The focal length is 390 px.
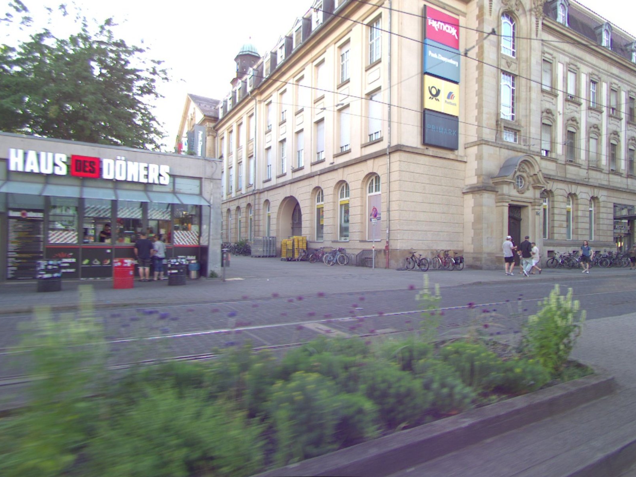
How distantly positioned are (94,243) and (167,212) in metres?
2.74

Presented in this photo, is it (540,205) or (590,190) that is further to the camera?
(590,190)

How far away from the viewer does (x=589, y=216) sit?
32951 millimetres

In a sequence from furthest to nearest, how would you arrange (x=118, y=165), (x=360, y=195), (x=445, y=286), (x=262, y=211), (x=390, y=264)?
(x=262, y=211) > (x=360, y=195) > (x=390, y=264) > (x=118, y=165) > (x=445, y=286)

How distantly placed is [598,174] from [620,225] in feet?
23.1

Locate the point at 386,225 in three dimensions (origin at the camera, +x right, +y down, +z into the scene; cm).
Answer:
(407, -75, 2311)

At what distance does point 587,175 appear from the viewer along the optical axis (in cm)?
3183

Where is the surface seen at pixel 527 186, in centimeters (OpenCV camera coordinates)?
(1391, -330, 2593)

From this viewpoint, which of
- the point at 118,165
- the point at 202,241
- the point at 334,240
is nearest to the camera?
the point at 118,165

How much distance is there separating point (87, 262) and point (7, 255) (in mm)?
2245

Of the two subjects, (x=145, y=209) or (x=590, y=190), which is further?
(x=590, y=190)

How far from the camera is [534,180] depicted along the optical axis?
2582cm

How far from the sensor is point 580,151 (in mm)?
31561

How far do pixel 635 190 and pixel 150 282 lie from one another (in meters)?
42.5

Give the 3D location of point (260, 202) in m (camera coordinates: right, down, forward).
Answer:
(-5.93, -3.53, 40.43)

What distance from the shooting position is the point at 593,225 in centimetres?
3276

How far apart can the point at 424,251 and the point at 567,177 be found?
15186 mm

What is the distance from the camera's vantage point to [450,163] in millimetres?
24764

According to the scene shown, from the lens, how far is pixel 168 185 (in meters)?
15.3

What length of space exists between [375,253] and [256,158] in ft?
71.0

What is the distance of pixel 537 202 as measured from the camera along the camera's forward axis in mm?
27010

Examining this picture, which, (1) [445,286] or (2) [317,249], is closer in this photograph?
(1) [445,286]

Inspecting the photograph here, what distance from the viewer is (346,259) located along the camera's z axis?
25842mm
